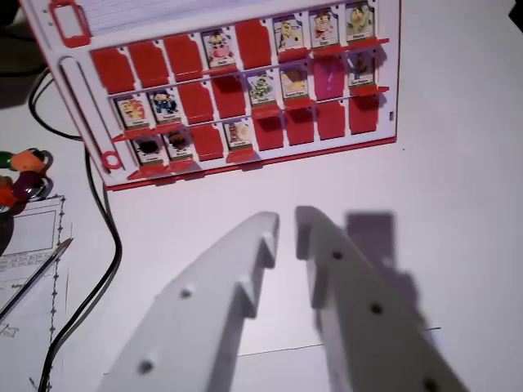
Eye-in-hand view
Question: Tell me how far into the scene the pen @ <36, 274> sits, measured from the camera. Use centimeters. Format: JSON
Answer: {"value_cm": 28.5}

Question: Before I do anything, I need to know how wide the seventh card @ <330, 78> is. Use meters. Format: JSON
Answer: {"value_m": 0.027}

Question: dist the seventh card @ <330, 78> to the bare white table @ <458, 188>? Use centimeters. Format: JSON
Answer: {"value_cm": 16.4}

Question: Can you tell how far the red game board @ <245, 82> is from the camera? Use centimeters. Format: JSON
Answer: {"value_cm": 26.1}

